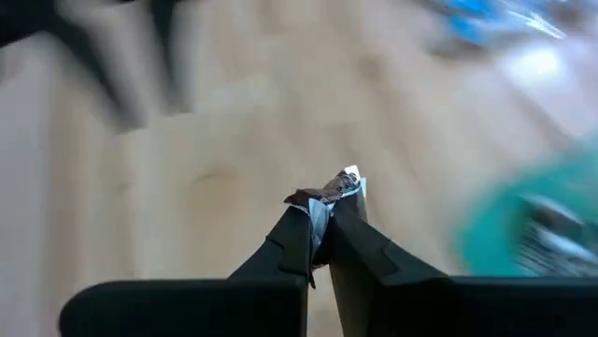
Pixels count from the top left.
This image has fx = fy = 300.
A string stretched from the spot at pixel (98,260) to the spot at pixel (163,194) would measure 66 mm.
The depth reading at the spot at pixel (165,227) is 236 mm.
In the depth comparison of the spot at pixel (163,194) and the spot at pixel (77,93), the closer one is the spot at pixel (163,194).
